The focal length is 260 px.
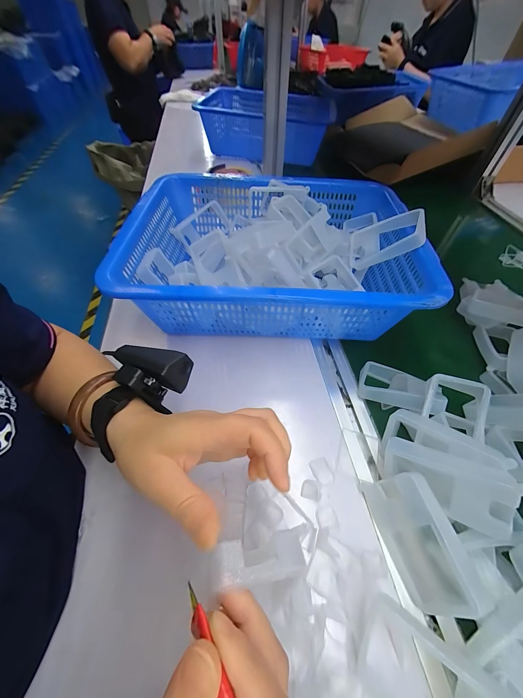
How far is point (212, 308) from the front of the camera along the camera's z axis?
1.003 ft

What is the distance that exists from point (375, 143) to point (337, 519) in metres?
1.078

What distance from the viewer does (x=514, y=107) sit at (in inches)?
22.62

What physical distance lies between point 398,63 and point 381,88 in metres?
0.526

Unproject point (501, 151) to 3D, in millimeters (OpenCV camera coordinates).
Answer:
(572, -470, 622)

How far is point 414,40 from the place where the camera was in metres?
1.396

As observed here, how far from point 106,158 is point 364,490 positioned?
74.64 inches

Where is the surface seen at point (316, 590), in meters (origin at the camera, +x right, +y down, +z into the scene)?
(0.046, 0.202, 0.219)

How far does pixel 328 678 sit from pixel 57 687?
7.61 inches

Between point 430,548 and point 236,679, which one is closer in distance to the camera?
point 236,679

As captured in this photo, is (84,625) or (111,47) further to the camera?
(111,47)

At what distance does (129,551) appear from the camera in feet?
0.776

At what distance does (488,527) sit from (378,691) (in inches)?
5.66

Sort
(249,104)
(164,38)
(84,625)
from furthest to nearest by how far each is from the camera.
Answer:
(164,38), (249,104), (84,625)

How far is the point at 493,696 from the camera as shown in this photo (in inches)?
5.97

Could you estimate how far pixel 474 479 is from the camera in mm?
209

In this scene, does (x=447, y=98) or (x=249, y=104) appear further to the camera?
(x=249, y=104)

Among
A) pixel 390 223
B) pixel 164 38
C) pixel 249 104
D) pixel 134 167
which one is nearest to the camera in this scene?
pixel 390 223

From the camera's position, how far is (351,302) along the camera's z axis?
268mm

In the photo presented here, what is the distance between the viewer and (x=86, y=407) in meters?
0.233

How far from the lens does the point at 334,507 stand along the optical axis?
25.3 cm

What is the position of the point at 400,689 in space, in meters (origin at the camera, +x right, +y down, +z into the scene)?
(0.099, 0.242, 0.186)

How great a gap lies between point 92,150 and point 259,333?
1.740m
